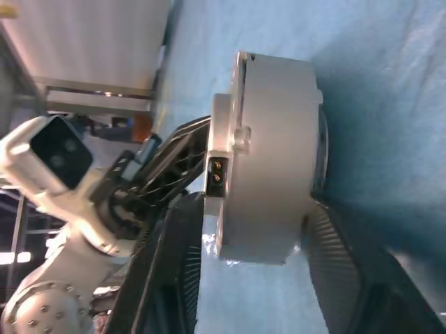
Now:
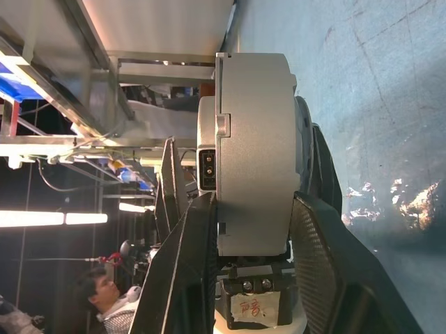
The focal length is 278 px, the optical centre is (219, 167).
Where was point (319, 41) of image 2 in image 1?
[211, 84]
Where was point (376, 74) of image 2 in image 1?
hidden
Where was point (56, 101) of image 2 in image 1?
out of view
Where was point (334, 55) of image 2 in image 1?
hidden
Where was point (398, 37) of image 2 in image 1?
hidden
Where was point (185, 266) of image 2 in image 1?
on the gripper
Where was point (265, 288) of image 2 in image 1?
moved
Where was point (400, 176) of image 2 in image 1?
hidden
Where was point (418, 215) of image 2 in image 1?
hidden
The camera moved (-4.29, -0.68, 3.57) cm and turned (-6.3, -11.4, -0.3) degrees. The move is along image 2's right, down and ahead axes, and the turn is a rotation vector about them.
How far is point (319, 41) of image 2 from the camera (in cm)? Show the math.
In image 1: (211, 84)
Lens distortion: small
Without the rotation = (211, 84) rotated by (6.3, 11.4, 0.3) degrees = (268, 48)
Parallax in x = 268 − 319 = -51 px
Pixels from centre = 268 − 219 = 49 px
Depth = (focal length × move right − pixels from centre × move ahead) / parallax = (278 × (-4.29) − 49 × 3.57) / (-51) = (-1192.62 − 174.93) / (-51) = -1367.55 / (-51) = 26.8 cm
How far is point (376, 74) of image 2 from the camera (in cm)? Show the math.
In image 1: hidden, so can't triangulate
Estimated depth ≈ 18.5 cm
